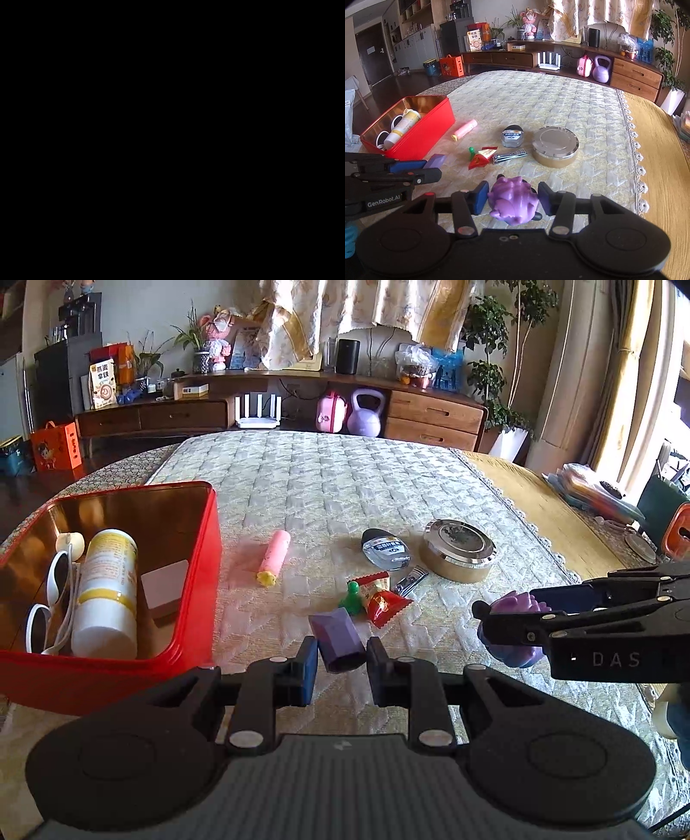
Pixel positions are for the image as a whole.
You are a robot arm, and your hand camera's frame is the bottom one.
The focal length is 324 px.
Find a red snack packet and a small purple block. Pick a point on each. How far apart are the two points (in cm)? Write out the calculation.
Red snack packet: pixel (383, 603), depth ≈ 22.6 cm
Small purple block: pixel (336, 637), depth ≈ 14.9 cm
Offset across the image ≈ 3.3 cm
Depth offset = 22.6 - 14.9 = 7.7 cm
Straight-line distance = √(offset across the image² + depth offset²) = √(3.3² + 7.7²) = 8.4 cm
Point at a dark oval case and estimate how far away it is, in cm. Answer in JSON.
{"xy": [383, 548], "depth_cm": 28.2}
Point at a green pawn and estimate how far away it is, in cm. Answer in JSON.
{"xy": [352, 597], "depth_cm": 24.0}
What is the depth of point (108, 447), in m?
1.70
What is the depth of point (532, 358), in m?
1.30
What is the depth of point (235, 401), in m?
1.54
